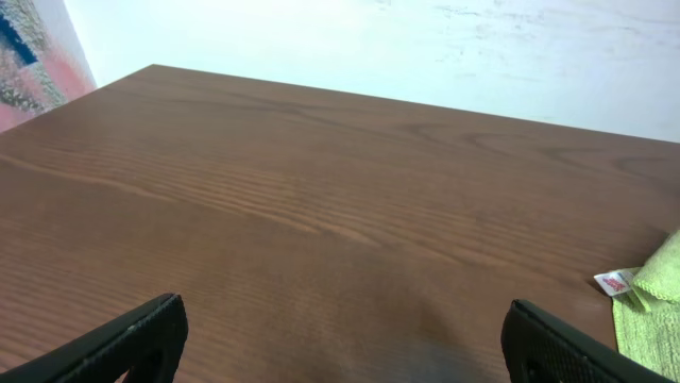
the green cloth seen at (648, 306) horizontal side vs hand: Right
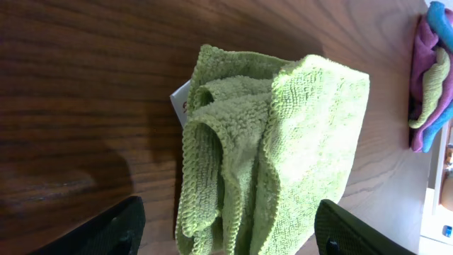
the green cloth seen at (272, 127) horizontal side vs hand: Right
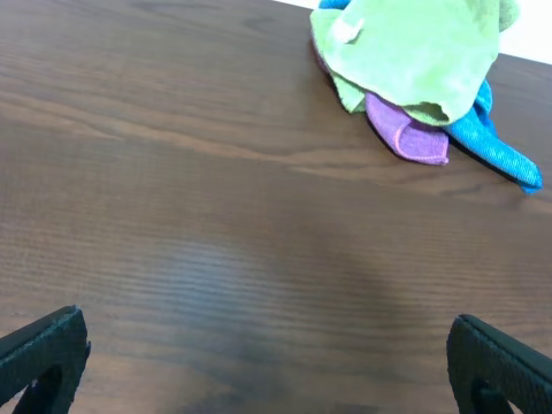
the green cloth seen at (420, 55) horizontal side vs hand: Right
